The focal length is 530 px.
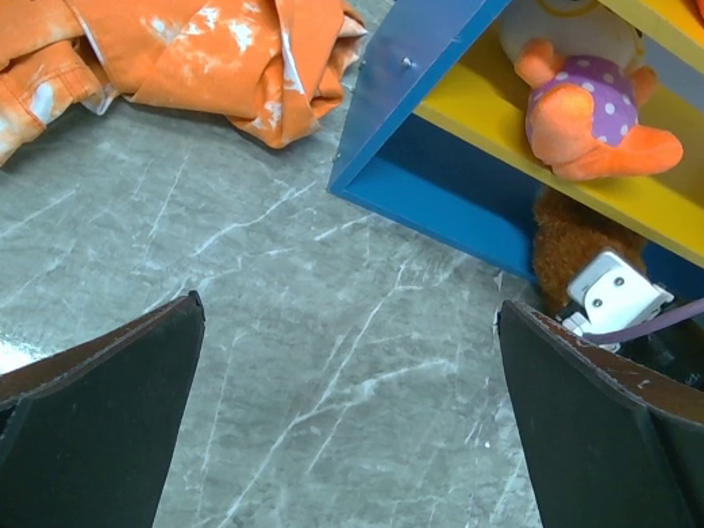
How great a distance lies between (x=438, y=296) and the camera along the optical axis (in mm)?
488

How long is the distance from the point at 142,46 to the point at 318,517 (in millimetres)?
357

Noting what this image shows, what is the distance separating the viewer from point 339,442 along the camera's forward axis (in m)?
0.40

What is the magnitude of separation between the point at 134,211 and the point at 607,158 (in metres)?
0.34

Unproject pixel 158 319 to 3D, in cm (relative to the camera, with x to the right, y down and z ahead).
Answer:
(-4.5, 1.3, 12.5)

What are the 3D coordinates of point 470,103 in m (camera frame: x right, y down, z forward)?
(0.088, -0.119, 0.384)

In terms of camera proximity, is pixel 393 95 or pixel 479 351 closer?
pixel 393 95

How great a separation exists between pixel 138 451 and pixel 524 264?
18.94 inches

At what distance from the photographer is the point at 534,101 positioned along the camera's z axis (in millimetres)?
353

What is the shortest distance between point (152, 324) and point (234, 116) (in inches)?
13.35

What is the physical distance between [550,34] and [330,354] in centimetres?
28.6

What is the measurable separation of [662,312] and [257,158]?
0.34 m

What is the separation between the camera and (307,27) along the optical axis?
0.41 meters

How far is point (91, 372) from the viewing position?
0.09 m

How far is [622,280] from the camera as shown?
13.40 inches

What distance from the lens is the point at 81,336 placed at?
35.1 cm

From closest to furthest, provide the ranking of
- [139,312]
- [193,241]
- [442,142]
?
[139,312] → [193,241] → [442,142]

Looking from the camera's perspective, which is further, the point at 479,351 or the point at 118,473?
the point at 479,351

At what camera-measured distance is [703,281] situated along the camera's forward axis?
25.51 inches

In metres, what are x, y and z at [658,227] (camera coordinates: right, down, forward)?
(0.259, -0.031, 0.433)

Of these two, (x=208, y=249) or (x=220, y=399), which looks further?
(x=208, y=249)

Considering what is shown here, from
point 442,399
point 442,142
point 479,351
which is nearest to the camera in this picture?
point 442,399

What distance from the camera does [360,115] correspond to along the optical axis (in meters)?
0.47
